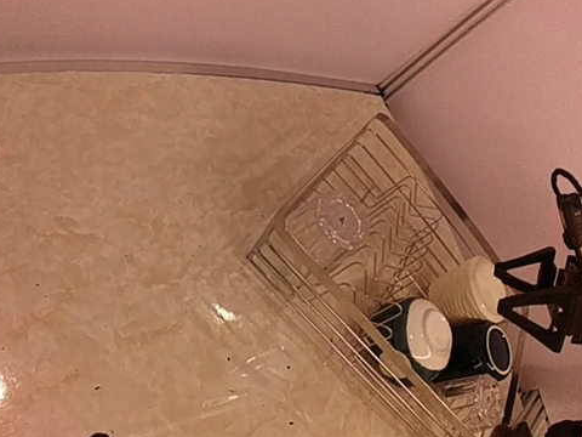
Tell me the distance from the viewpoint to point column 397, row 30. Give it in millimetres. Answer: 735 mm
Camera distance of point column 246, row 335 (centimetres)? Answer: 43.7 cm
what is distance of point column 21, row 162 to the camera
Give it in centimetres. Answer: 37.0 cm
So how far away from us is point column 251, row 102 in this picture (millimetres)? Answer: 613 mm
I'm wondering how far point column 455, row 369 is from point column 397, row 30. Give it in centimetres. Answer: 59.3 cm
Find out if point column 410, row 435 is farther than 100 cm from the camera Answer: No
